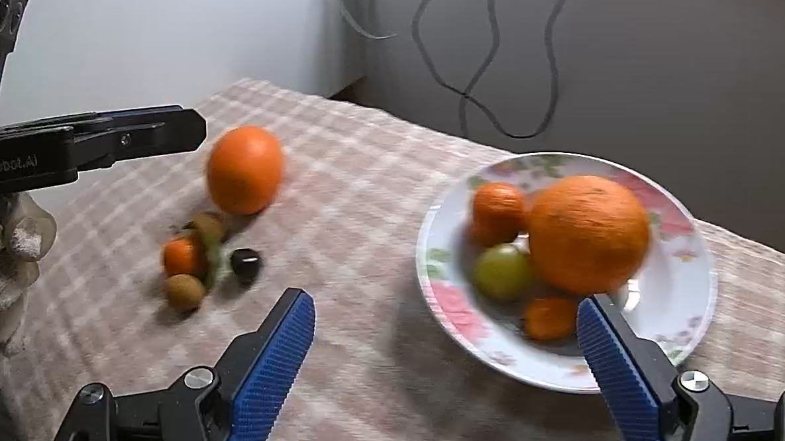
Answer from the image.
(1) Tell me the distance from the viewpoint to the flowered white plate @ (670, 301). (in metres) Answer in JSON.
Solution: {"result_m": 0.205}
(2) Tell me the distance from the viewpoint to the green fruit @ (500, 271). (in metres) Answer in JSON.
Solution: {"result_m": 0.215}
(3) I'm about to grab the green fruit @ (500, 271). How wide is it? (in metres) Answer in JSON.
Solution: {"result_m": 0.032}
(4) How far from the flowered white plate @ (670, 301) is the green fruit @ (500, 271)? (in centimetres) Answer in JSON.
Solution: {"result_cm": 10.4}
